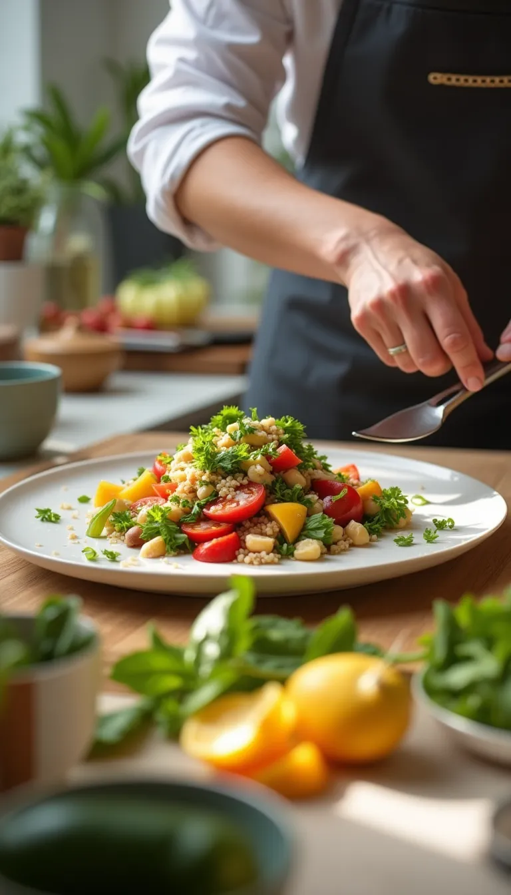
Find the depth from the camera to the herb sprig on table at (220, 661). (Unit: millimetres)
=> 907 mm
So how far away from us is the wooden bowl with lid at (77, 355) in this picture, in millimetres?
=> 2013 mm
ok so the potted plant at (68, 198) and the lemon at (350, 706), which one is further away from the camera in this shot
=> the potted plant
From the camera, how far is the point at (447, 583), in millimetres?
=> 1155 mm
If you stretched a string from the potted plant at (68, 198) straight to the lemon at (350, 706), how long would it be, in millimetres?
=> 1933 mm
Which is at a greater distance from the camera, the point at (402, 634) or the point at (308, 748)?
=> the point at (402, 634)
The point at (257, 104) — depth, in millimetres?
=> 1710 mm
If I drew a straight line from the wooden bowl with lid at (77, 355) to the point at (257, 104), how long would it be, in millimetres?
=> 446 mm
